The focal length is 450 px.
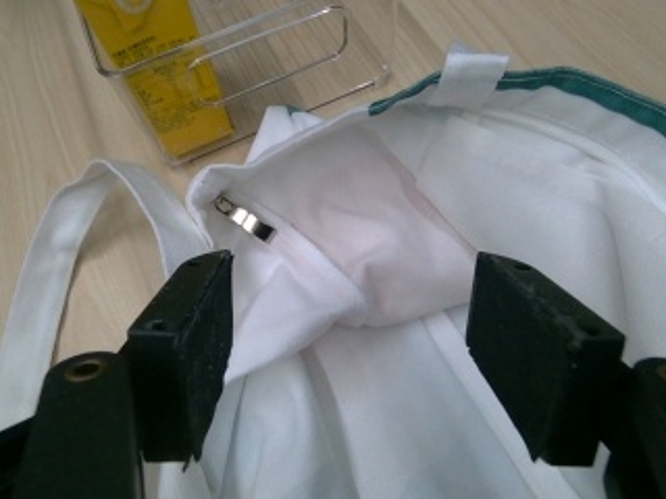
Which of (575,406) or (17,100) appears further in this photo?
(17,100)

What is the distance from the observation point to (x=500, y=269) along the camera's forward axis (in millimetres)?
91

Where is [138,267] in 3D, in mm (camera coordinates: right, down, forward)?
(-106, 10, 239)

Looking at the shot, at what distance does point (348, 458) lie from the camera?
19.8 centimetres

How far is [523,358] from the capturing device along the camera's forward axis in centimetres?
8.1

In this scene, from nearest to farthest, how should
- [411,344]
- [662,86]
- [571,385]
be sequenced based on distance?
[571,385], [411,344], [662,86]

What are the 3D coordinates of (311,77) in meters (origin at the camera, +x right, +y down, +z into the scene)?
(-0.014, -0.108, 0.283)

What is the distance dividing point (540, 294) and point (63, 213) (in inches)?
9.20

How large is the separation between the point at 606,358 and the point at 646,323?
120 millimetres

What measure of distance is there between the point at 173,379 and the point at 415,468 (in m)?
0.159

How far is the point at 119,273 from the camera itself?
238 mm

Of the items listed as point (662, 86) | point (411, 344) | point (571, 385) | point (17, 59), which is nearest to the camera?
point (571, 385)

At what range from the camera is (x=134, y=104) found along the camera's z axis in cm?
21.3

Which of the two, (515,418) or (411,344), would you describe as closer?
(515,418)

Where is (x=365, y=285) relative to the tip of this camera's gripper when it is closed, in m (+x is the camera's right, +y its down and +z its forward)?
(0.011, 0.007, 0.081)

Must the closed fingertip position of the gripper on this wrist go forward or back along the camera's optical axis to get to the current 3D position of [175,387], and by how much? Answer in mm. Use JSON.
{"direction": "back", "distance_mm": 45}

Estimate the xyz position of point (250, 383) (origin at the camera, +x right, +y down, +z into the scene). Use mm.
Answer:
(-38, 61, 203)

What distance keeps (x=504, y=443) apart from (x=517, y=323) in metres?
0.140

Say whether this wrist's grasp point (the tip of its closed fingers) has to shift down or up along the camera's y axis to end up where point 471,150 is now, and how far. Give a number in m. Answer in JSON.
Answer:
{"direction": "up", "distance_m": 0.053}

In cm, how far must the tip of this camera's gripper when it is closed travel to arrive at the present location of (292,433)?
9.9

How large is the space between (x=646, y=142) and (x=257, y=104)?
0.200 meters

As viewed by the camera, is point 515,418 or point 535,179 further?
point 535,179

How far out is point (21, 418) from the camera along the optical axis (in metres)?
0.200

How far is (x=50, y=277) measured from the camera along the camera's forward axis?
0.230m

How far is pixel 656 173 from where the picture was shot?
0.617 feet

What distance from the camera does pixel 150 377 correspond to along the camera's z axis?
67 mm

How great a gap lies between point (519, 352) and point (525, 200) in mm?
135
